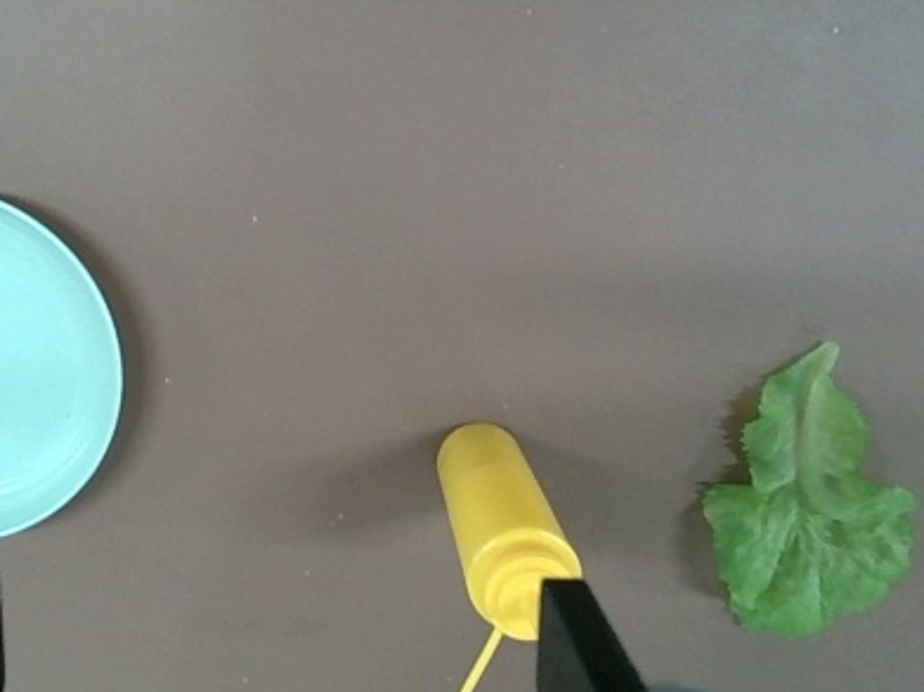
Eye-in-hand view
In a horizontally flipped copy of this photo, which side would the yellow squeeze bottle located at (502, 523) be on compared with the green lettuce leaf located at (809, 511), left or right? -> right
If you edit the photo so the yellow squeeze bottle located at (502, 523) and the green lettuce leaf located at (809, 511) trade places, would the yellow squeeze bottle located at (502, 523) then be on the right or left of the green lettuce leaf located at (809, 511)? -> right
